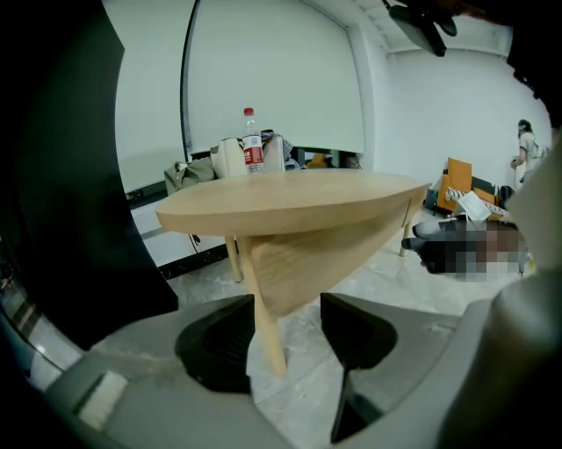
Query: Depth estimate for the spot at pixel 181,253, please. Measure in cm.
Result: 55.3cm
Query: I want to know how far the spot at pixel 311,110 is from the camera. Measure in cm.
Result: 85.5cm
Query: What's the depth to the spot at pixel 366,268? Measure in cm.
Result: 59.0cm
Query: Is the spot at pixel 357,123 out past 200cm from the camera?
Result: No
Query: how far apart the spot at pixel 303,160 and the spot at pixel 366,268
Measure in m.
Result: 0.913m
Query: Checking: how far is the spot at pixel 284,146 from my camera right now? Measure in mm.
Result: 596mm
